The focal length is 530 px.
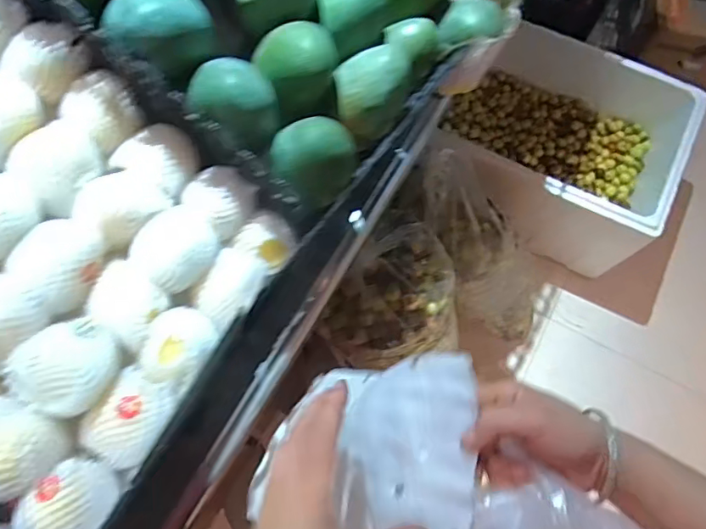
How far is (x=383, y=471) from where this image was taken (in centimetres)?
41.7

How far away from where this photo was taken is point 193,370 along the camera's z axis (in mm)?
476

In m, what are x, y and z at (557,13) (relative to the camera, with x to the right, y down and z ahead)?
(0.588, -0.725, 1.551)

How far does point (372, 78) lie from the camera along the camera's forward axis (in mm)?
538

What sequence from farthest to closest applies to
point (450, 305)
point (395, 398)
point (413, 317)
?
point (450, 305)
point (413, 317)
point (395, 398)

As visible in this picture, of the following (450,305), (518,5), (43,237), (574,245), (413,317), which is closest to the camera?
(43,237)

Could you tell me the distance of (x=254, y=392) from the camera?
1.906 ft

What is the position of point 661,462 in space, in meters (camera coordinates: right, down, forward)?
(0.200, 0.129, 0.353)

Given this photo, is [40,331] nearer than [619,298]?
Yes

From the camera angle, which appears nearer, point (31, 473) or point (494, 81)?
point (31, 473)

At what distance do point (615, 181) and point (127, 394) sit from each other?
1302 millimetres

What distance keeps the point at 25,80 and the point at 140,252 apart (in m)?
0.186

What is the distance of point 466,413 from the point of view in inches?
15.23

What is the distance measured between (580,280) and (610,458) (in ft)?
3.814

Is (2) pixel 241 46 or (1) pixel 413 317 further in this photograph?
(1) pixel 413 317

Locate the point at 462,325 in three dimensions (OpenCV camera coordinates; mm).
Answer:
(264, 147, 1286)

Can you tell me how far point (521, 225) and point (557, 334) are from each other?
0.293 metres

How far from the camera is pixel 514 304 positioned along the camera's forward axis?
4.339 feet

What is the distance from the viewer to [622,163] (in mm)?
1386

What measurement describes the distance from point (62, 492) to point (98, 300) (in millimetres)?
167

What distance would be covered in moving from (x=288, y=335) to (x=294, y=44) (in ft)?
1.007

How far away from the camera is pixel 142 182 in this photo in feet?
1.710

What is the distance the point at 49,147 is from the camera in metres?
0.480
